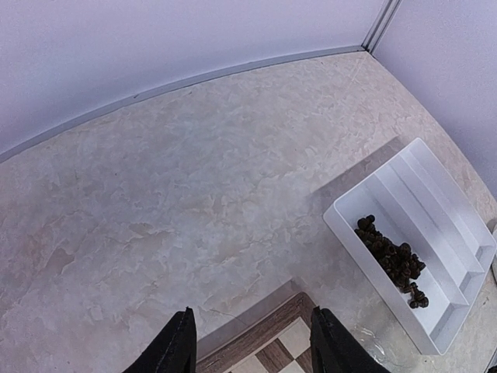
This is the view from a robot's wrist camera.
### side-to-side offset of the white tray at pixel x=345, y=225 from fingertips
Measure in cm.
11.7cm to the right

### How far should the end effector advance along its axis to be level with the white tray at pixel x=345, y=225? Measure in cm.
roughly 20.4cm

